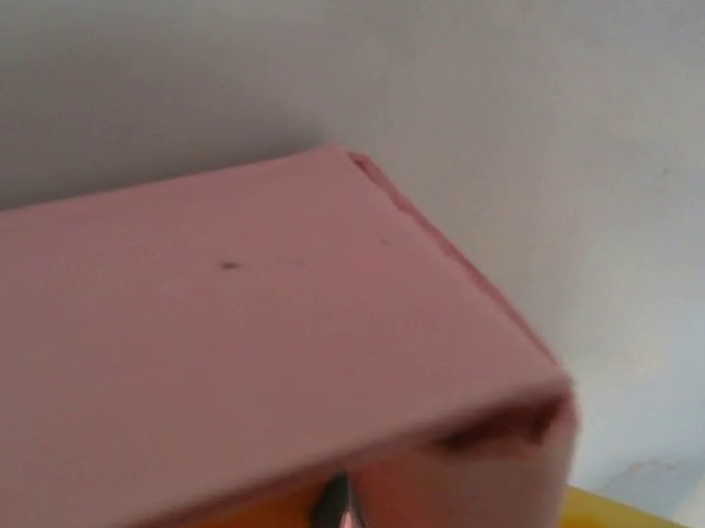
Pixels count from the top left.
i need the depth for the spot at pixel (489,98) 6.8 cm
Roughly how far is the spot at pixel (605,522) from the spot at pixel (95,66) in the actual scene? 7.3 cm
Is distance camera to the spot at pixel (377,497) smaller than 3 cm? Nope
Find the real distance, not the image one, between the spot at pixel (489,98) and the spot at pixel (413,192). 1.5 cm
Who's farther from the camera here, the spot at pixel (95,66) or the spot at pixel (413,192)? The spot at pixel (413,192)
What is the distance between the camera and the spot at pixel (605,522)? 6.5 cm
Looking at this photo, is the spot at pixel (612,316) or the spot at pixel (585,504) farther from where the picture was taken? The spot at pixel (612,316)
